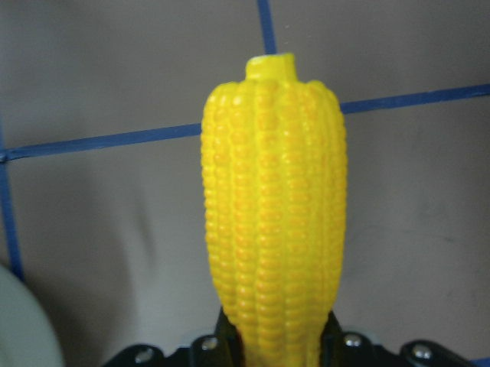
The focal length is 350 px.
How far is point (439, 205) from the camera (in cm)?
30.0
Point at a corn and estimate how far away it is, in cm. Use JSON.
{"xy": [274, 158], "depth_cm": 10.5}
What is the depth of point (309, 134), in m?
0.106
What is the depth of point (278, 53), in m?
0.298
